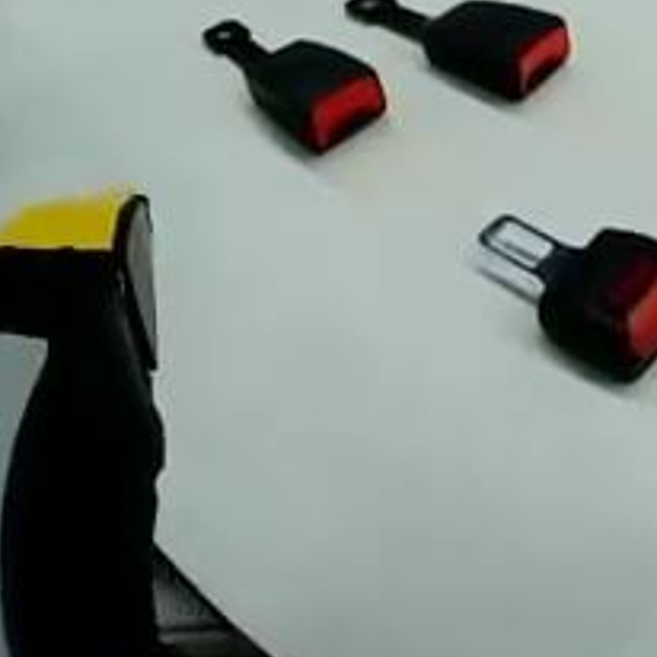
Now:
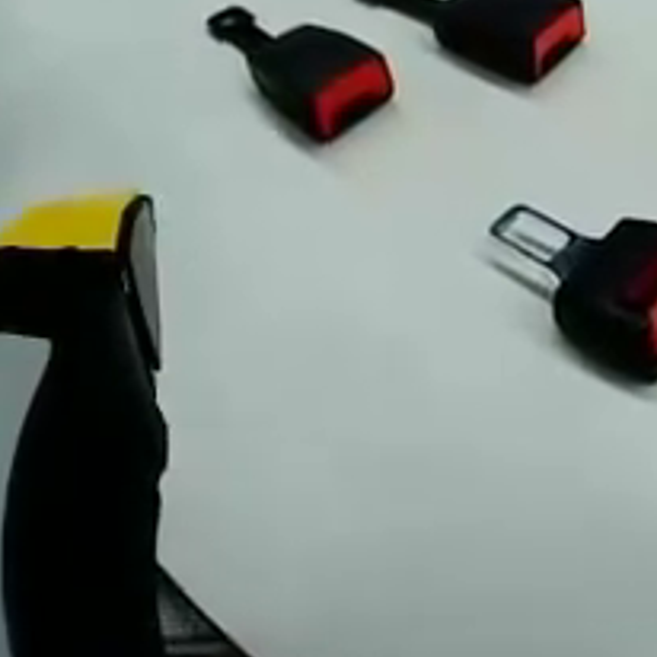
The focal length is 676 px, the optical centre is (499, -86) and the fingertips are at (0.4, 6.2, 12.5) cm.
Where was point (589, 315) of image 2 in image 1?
[572, 319]
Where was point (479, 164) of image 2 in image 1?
[468, 176]
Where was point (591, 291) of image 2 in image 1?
[574, 296]
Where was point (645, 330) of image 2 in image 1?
[624, 333]
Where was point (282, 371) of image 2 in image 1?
[277, 373]
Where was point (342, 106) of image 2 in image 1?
[337, 120]
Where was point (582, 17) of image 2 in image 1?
[566, 38]
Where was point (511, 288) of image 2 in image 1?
[499, 294]
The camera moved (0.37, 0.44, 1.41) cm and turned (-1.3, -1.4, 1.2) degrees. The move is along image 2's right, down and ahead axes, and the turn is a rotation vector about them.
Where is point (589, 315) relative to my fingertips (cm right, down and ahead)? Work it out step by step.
In image 1: (572, 319)
Lens distortion: too large to triangulate
Depth: about 19.1 cm
Right of the camera: about 2.9 cm
Down from the camera: about 13.1 cm
Offset = (right, down, depth) - fingertips = (2.9, 13.1, 19.1) - (0.4, 6.2, 12.5) = (2.5, 6.9, 6.6) cm
Between the fingers? no
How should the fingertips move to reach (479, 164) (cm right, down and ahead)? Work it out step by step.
In image 1: (468, 176)
Lens distortion: too large to triangulate
Depth: about 29.4 cm
Right of the camera: about -0.9 cm
Down from the camera: about 11.4 cm
Offset = (right, down, depth) - fingertips = (-0.9, 11.4, 29.4) - (0.4, 6.2, 12.5) = (-1.3, 5.2, 16.9) cm
Between the fingers? no
